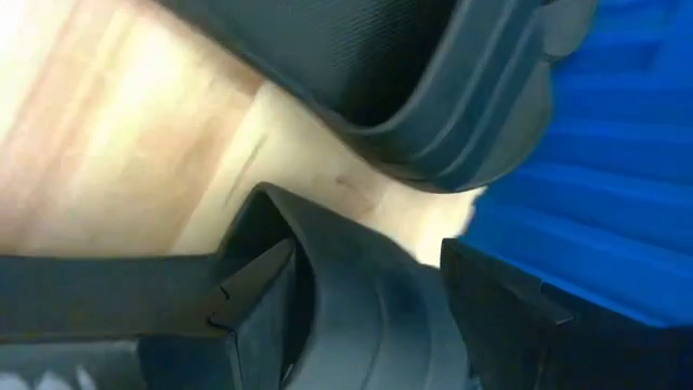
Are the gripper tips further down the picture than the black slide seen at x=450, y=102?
yes
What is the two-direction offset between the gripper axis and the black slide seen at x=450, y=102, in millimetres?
26 mm to the right, 42 mm up
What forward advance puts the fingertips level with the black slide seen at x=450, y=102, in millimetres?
30 mm
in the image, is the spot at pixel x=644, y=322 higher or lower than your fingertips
lower
